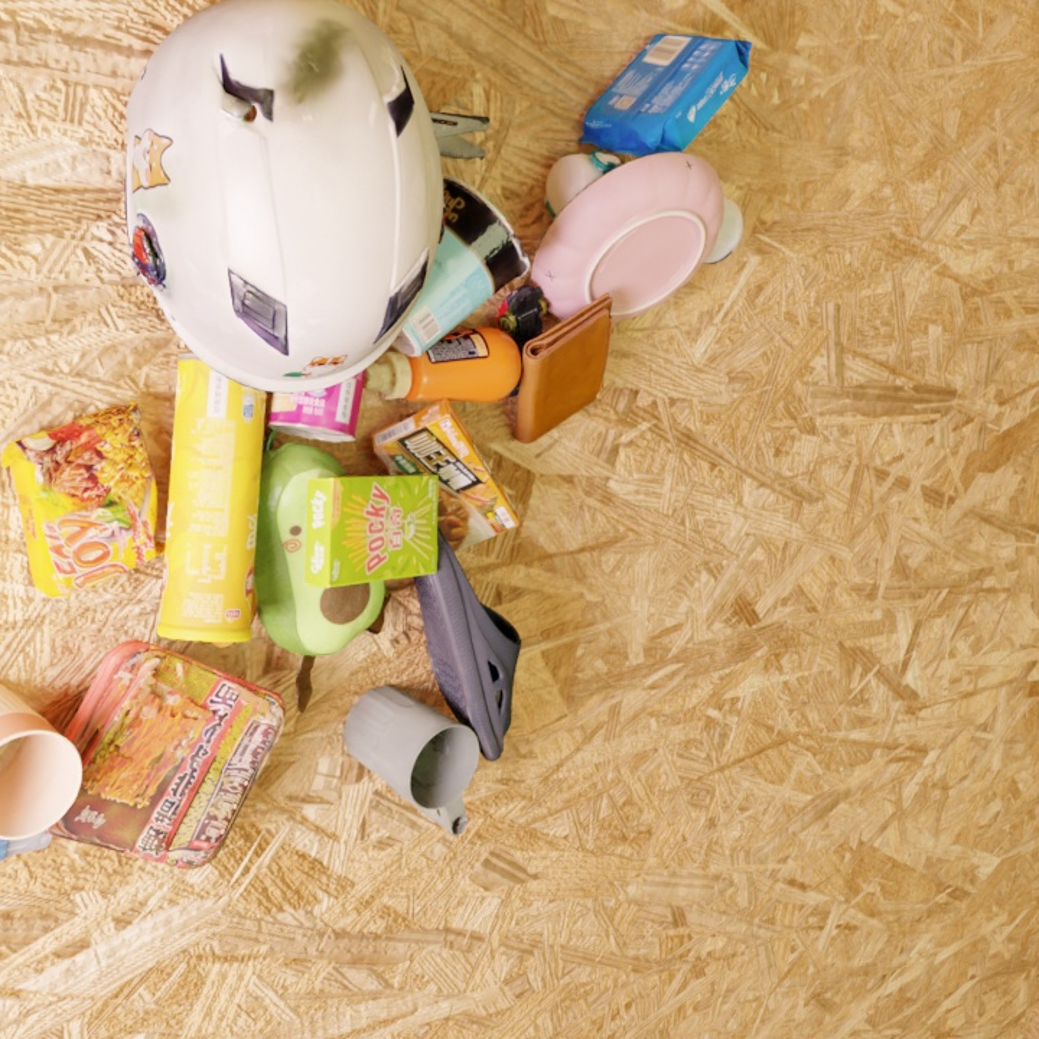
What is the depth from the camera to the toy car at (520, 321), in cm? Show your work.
Opposite edges: (541, 289), (502, 330)
Real size parallel to the image plane ≈ 5.2 cm
Apparent size = sqrt((541 - 502)^2 + (330 - 289)^2) = 57 px
Focal length ≈ 1320 px
Depth = focal length * real size / apparent size = 1320 * 5.2 / 57 = 120.4 cm
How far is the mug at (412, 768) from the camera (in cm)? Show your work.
Opposite edges: (343, 728), (467, 821)
Real size parallel to the image plane ≈ 14.4 cm
Apparent size = sqrt((467 - 343)^2 + (821 - 728)^2) = 155 px
Depth = focal length * real size / apparent size = 1320 * 14.4 / 155 = 122.6 cm
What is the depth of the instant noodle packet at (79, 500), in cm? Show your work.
Opposite edges: (66, 422), (106, 578)
Real size parallel to the image plane ≈ 11.9 cm
Apparent size = sqrt((106 - 66)^2 + (578 - 422)^2) = 161 px
Depth = focal length * real size / apparent size = 1320 * 11.9 / 161 = 97.6 cm
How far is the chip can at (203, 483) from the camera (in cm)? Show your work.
Opposite edges: (221, 373), (199, 641)
Real size parallel to the image plane ≈ 20.3 cm
Apparent size = sqrt((221 - 199)^2 + (641 - 373)^2) = 269 px
Depth = focal length * real size / apparent size = 1320 * 20.3 / 269 = 99.6 cm
